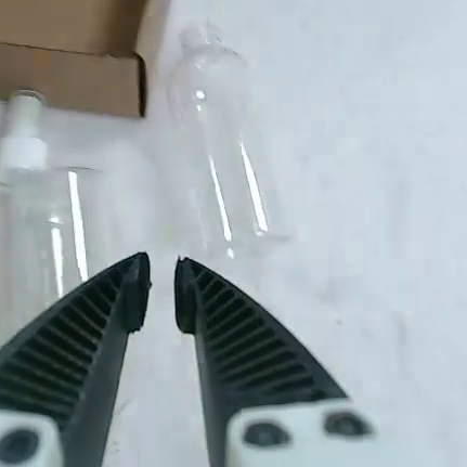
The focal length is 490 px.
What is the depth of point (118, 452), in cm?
20.0
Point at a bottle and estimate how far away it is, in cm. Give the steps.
Location: (238, 215)
Opposite edges: (181, 151), (259, 133)
Apparent span = √((259 − 181)² + (151 − 133)²) = 80 px
Physical span ≈ 4.1 cm
Distance = focal length × physical span / apparent span = 490 × 4.1 / 80 = 25.1 cm
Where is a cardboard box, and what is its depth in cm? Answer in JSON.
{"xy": [60, 22], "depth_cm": 28.3}
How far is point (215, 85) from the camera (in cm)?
26.1
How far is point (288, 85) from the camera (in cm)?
26.3
